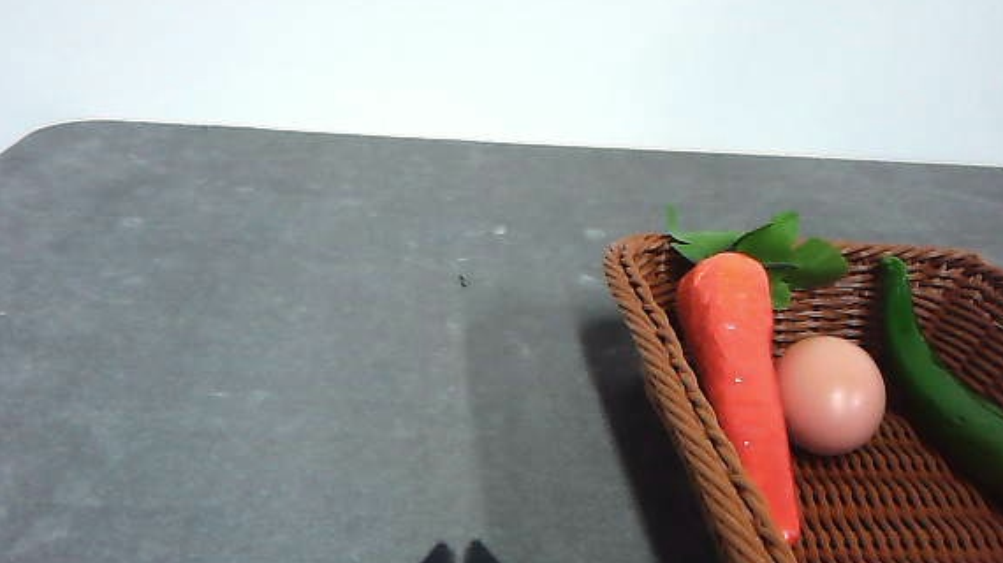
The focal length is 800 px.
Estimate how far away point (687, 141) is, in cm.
72.0
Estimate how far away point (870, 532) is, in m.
0.296
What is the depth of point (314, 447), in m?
0.337
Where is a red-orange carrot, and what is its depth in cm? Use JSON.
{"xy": [745, 373], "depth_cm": 31.5}
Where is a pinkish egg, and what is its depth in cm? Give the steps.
Position in the image: (833, 394)
Endpoints: (822, 337), (845, 452)
Apparent span = √((845 - 822)² + (452 - 337)²) = 117 px
Actual span ≈ 5.0 cm
Depth = focal length · actual span / apparent span = 800 · 5.0 / 117 = 34.2 cm
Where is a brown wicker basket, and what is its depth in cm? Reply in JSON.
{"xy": [729, 549], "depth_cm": 21.9}
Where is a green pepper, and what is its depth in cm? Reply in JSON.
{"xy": [949, 398], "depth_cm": 33.5}
